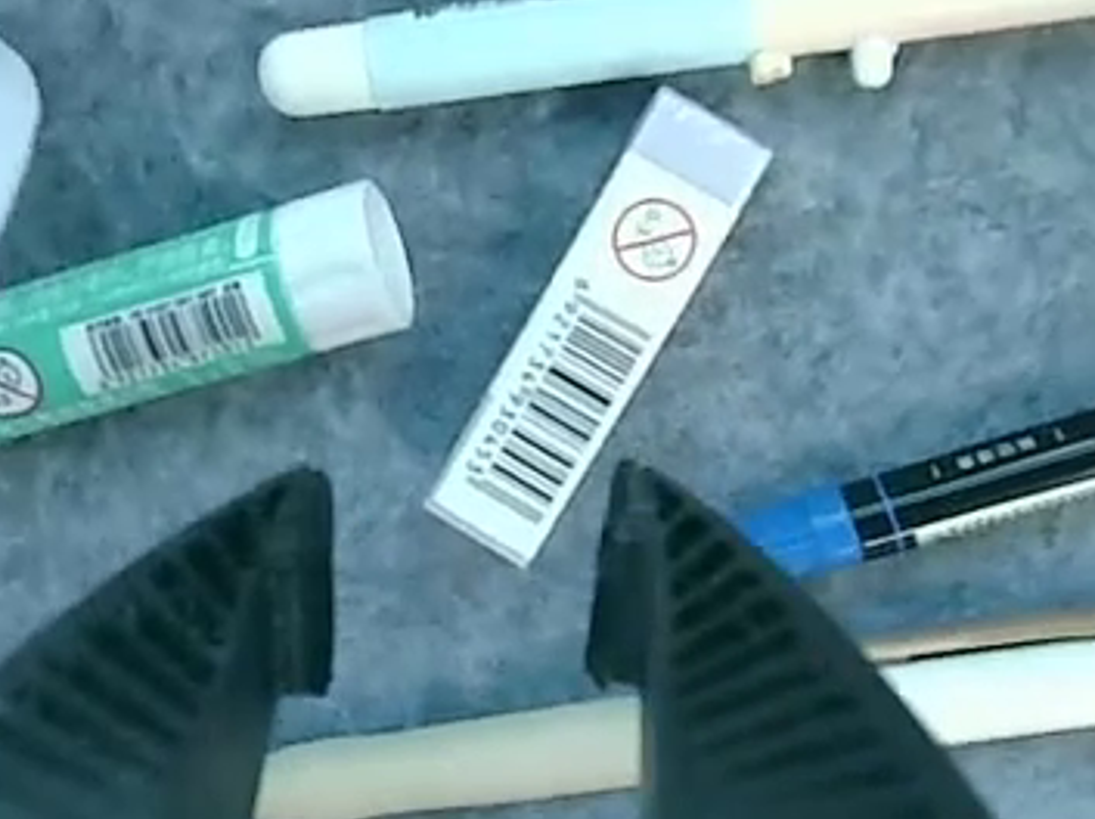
From one end to the other, the small white barcoded eraser is roughly six centimetres.
The range from the camera to the cream pen is seventeen centimetres.
